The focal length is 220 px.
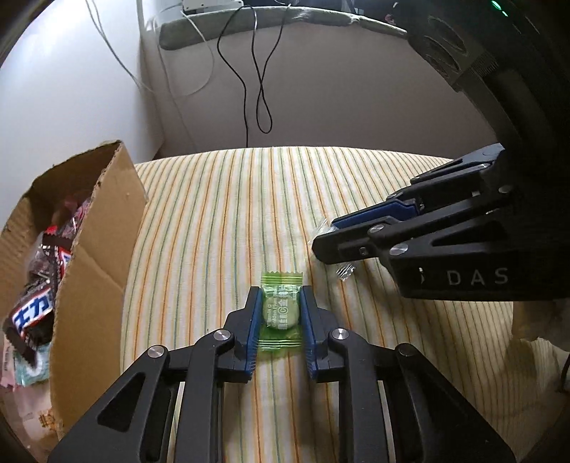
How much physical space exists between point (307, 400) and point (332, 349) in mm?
52

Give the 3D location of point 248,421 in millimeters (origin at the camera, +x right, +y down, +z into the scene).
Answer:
(-18, 100, 85)

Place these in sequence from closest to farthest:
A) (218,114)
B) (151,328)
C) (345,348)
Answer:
1. (345,348)
2. (151,328)
3. (218,114)

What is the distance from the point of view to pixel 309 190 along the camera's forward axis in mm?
186

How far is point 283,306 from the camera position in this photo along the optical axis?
115 mm

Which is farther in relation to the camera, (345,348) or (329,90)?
(329,90)

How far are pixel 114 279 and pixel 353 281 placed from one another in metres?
0.165

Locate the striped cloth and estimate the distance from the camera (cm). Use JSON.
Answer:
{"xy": [221, 214], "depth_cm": 16.9}

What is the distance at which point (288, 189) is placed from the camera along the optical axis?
0.186 meters

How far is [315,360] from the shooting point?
0.068 meters

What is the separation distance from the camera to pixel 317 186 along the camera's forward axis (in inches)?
7.54

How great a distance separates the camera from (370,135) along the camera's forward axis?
1.768 ft

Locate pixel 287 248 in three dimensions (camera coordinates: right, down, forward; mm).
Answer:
(4, 8, 153)

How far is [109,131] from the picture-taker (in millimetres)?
277

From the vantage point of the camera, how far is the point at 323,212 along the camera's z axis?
17.3 centimetres

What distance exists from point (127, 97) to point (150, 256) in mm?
409

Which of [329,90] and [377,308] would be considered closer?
[377,308]

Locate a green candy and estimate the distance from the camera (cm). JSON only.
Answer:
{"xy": [280, 309], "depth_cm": 11.4}

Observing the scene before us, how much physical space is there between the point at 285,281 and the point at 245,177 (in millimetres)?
112
